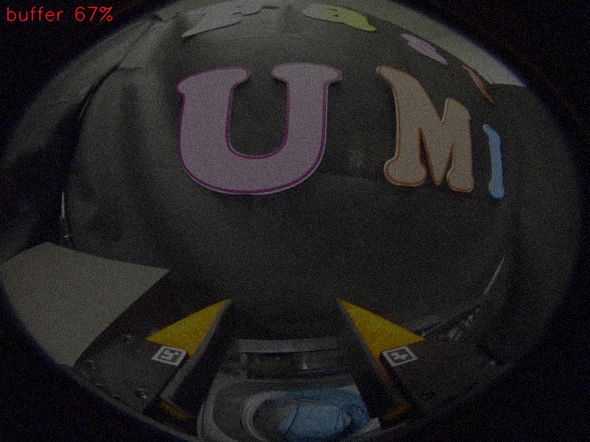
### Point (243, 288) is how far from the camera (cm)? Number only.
38.3

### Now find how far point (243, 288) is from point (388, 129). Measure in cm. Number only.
45.3

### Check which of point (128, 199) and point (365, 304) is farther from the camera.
point (365, 304)

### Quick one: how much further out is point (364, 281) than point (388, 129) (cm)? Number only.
9.4

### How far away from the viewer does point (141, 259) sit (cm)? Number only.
35.1

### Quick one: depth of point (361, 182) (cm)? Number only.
33.4

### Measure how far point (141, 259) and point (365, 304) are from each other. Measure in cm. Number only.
53.5

